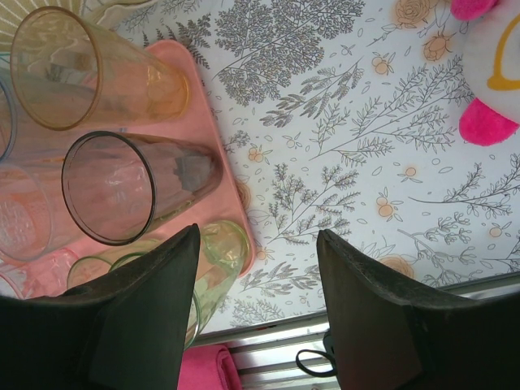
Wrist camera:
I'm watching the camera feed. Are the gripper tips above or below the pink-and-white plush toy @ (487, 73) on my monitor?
below

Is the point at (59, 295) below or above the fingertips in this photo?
below

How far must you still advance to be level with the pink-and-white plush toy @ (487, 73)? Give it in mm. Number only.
123

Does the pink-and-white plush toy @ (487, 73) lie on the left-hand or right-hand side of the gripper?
right

